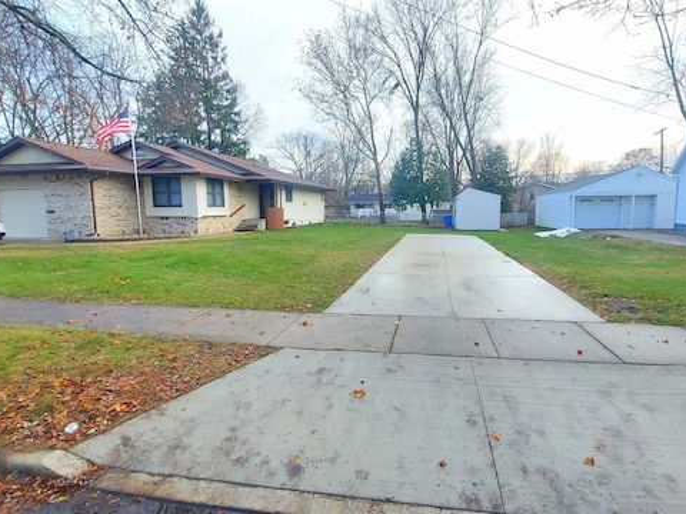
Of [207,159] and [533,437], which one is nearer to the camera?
[533,437]

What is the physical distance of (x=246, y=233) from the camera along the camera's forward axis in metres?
20.5

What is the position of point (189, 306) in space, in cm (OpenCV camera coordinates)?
(-239, 77, 634)

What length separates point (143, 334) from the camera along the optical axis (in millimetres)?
5051

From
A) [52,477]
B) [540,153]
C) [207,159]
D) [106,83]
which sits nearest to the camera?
[52,477]

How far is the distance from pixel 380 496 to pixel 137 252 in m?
12.2

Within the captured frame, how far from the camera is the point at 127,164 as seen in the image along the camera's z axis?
1944 cm

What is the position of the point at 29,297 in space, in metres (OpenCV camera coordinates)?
(-5.29, 0.69, 7.05)

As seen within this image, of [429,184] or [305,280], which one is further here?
[429,184]

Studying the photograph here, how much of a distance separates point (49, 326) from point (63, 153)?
14.5 metres

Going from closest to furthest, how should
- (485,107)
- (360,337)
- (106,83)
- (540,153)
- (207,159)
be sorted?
1. (360,337)
2. (106,83)
3. (207,159)
4. (485,107)
5. (540,153)

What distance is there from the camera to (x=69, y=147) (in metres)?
18.2

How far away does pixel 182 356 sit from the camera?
4.34 meters

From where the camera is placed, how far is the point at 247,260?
34.2 ft

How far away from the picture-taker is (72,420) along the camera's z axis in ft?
10.4

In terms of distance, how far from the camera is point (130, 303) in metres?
6.55

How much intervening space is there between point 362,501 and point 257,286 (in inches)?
225

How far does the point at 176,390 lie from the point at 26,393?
123 centimetres

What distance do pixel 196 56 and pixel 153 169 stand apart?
492 inches

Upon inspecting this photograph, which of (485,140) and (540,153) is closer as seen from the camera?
(485,140)

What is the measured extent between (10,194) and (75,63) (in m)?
14.7

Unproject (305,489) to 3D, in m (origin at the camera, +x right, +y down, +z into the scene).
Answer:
(-0.21, 1.37, 2.32)

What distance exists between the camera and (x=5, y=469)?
2704 millimetres
